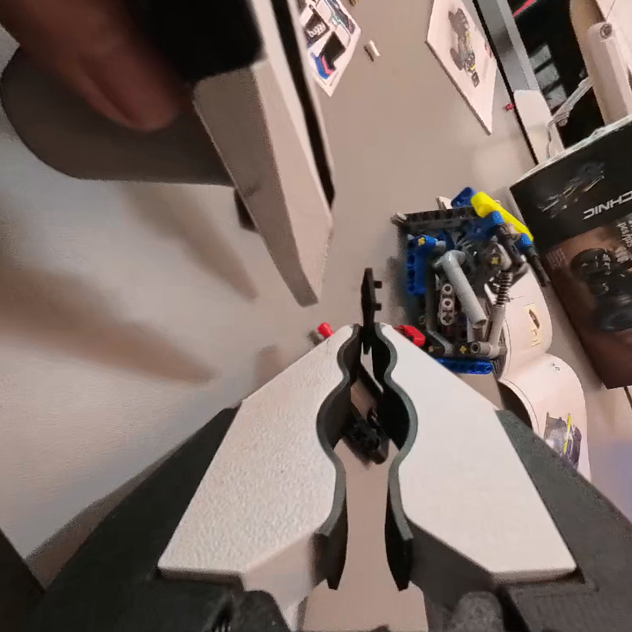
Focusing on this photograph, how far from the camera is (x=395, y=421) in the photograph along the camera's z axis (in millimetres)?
99

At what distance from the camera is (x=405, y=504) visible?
6.9 cm

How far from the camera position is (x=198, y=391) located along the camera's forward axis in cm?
14.8

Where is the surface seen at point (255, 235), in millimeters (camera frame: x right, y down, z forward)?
(-22, -31, 188)

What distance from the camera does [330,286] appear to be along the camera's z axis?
0.208 metres

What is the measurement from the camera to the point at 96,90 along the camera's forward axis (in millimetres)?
89

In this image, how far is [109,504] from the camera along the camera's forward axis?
0.121 metres

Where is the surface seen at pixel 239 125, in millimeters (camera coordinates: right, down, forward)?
(-13, -35, 90)

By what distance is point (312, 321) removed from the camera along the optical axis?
0.193 meters

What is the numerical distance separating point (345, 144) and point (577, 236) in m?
0.271

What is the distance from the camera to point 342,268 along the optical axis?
0.219m

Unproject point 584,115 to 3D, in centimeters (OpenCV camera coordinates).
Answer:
(44.1, -31.9, 69.5)

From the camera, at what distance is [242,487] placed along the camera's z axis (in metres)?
0.075
